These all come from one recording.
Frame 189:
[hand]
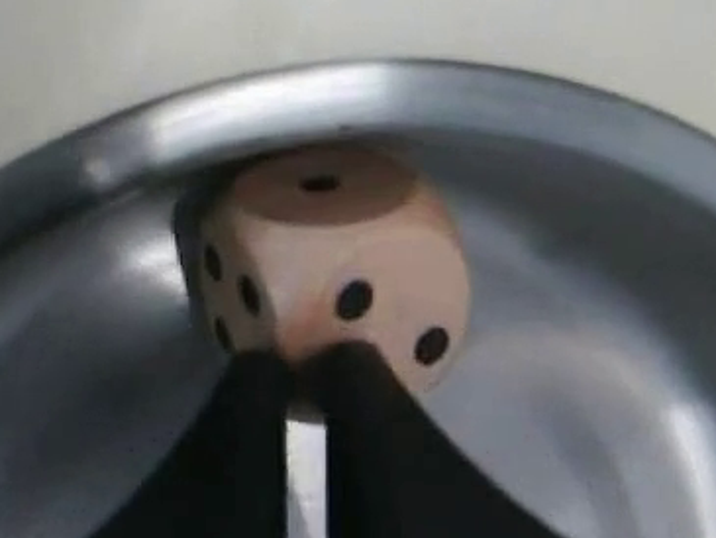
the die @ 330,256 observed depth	0.117 meters.
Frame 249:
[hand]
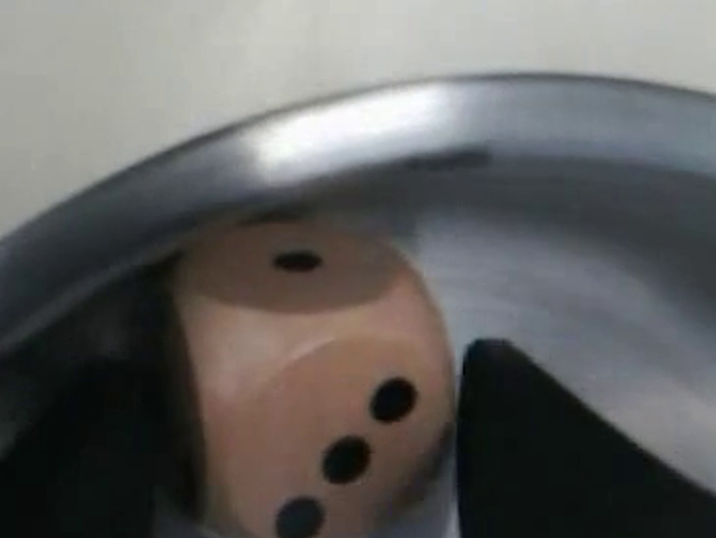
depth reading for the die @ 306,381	0.100 meters.
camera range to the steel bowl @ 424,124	0.101 meters.
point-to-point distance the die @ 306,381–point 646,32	0.082 meters.
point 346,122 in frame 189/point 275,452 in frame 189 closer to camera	Point 275,452 in frame 189.
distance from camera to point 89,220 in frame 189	0.133 meters.
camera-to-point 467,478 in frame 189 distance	0.087 meters.
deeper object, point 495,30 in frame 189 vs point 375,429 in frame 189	Point 495,30 in frame 189.
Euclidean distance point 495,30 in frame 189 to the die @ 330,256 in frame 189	0.064 meters.
